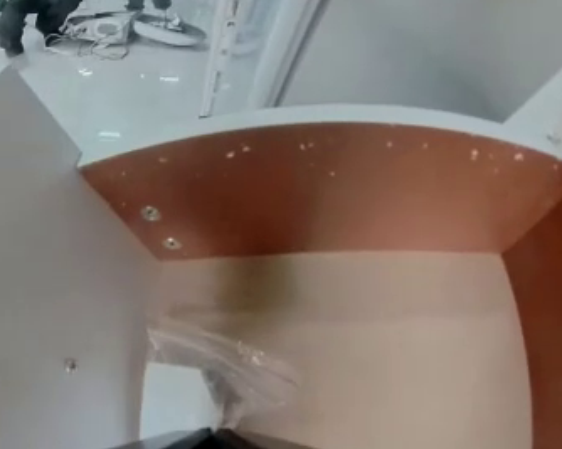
1. Estimate the distance between the camera and pixel (196, 202).
130 mm
2. What's the distance to pixel (401, 115) from the camera position?
103 mm
3. What's the z-distance of pixel (229, 443) from the camera?
73 mm
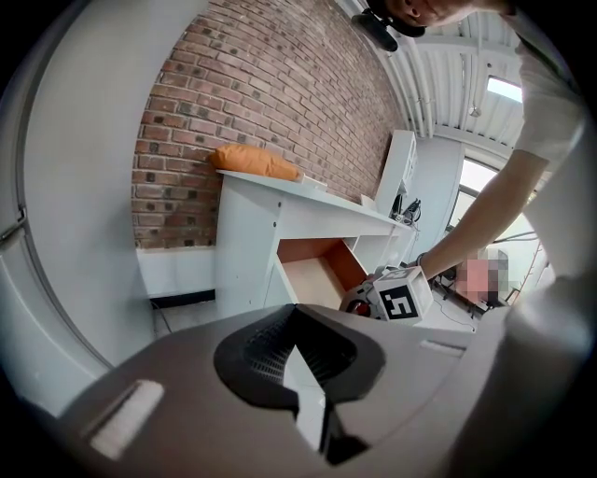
4. Estimate the distance between the camera and pixel (367, 333).
63 mm
5. What's the distance to pixel (409, 299) from the camera position?
162 mm
6. What's the z-distance of pixel (371, 126) from the camera?
1133 mm
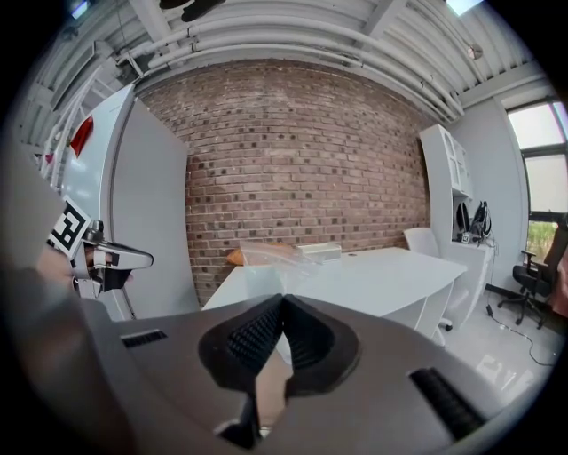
7. Estimate the distance between the camera and pixel (193, 144).
738 mm
8. What's the distance to pixel (271, 309) from the camera position?
90 mm
9. What's the z-distance of pixel (362, 147) from the camera?
889 mm
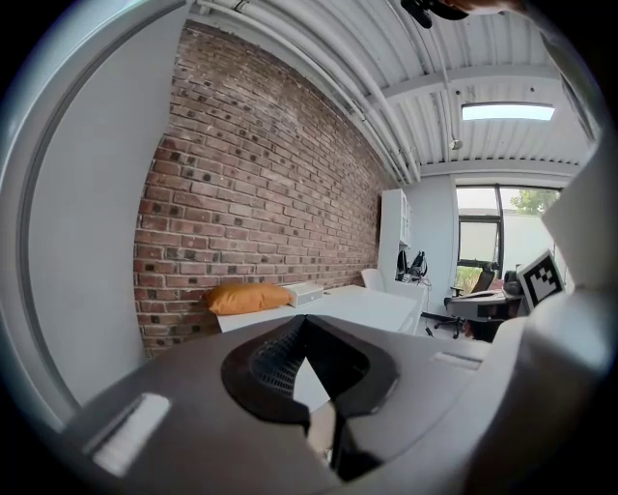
10. Estimate the distance between the camera and pixel (277, 239).
832 mm
11. What's the distance to pixel (389, 167) from the camera position?
2157 mm
12. What's the z-distance of pixel (242, 268) from the camera?
701 mm
